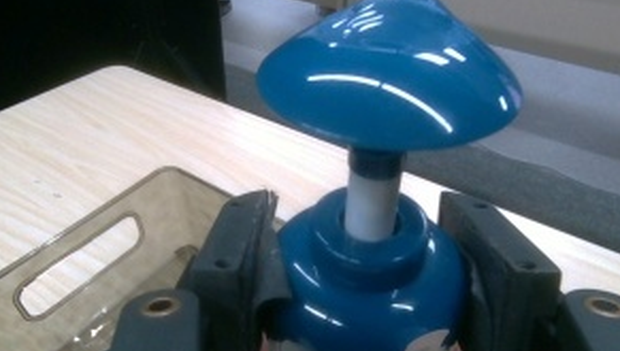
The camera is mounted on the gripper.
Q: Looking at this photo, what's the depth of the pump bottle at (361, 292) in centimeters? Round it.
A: 7
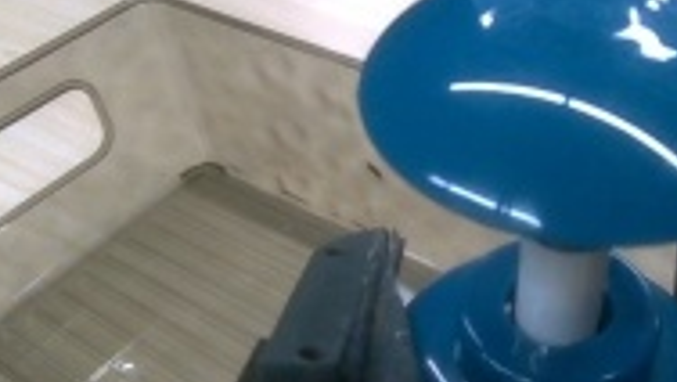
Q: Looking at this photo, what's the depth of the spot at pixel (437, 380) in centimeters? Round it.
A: 8
